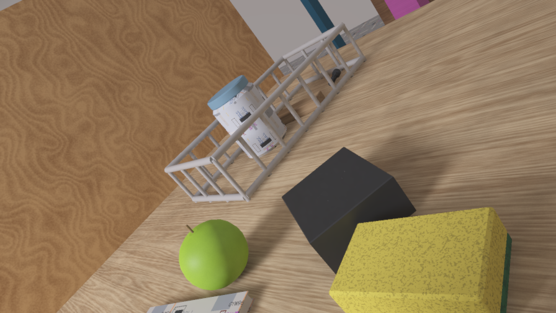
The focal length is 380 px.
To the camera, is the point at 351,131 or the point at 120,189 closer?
the point at 351,131

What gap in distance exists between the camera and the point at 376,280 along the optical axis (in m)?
0.225

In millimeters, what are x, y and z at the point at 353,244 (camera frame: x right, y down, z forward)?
(53, 61, 264)

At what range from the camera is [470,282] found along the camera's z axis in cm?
18.6

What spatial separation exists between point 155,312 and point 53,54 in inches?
22.70

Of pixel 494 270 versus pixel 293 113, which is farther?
pixel 293 113

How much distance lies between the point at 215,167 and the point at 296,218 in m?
0.477

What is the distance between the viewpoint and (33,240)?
67.5 centimetres

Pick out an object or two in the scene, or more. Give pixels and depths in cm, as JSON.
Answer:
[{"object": "sponge", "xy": [427, 265], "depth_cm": 21.0}, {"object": "box", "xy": [344, 202], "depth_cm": 29.5}, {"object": "block", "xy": [301, 108], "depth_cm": 66.0}, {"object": "jar", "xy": [239, 108], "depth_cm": 59.8}]

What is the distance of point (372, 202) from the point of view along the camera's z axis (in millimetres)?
284

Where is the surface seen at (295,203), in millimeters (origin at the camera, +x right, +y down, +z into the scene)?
(16, 43, 345)

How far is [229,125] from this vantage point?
0.614m

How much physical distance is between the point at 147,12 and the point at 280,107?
387 mm

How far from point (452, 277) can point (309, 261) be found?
15.2 centimetres

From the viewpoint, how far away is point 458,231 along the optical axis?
21.5cm

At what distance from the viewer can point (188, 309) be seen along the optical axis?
37.3cm

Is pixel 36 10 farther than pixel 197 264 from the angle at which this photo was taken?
Yes

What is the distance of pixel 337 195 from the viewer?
12.20 inches
